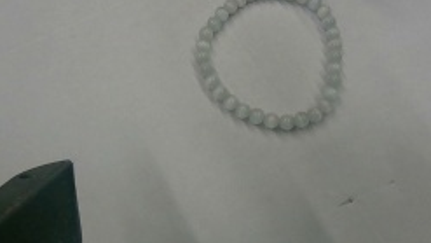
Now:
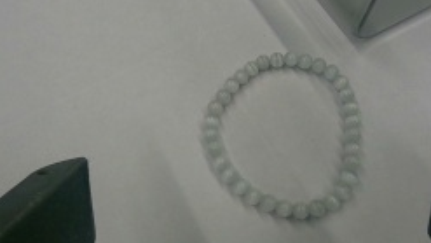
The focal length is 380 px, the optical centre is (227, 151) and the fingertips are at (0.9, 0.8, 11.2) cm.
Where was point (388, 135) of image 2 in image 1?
[366, 58]
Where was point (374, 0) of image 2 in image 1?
out of view
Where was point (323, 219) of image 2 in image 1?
[307, 130]
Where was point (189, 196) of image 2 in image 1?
[182, 112]
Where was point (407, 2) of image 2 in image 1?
out of view
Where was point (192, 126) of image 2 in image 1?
[185, 52]
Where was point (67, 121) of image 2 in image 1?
[66, 48]
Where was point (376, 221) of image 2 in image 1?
[355, 131]
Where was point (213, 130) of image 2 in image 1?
[205, 53]
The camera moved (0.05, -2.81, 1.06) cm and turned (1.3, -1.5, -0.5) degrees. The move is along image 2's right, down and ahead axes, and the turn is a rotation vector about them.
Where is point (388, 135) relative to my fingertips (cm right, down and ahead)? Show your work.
In image 1: (366, 58)
Lens distortion: small
With the camera's turn undone = (366, 58) rotated by (-1.3, 1.5, 0.5) degrees = (377, 67)
Shift in y = 67 − 135 = -68 px
Pixels from centre = 67 − 151 = -84 px
Depth = (focal length × move down − pixels from centre × move ahead) / shift = (380 × (-2.81) − (-84) × 1.06) / (-68) = (-1067.8 − (-89.04)) / (-68) = -978.76 / (-68) = 14.4 cm
Right of the camera = (x − centre x) × depth / focal length = (388 − 227) × 14.4 / 380 = 6.1 cm
Down from the camera = (y − centre y) × depth / focal length = (135 − 151) × 14.4 / 380 = -0.6 cm
Offset = (right, down, depth) − fingertips = (6.1, -0.6, 14.4) − (0.9, 0.8, 11.2) = (5.2, -1.4, 3.2) cm
Would closing now pinch that exact spot? no
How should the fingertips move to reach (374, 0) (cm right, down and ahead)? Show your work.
In image 1: out of view, so can't triangulate
Depth ≈ 13.0 cm
Right of the camera = (x − centre x) × depth / focal length = (374 − 227) × 13.0 / 380 = 5.0 cm
Down from the camera = (y − centre y) × depth / focal length = (0 − 151) × 13.0 / 380 = -5.2 cm
Offset = (right, down, depth) − fingertips = (5.0, -5.2, 13.0) − (0.9, 0.8, 11.2) = (4.1, -6.0, 1.8) cm
Would closing now pinch that exact spot? no
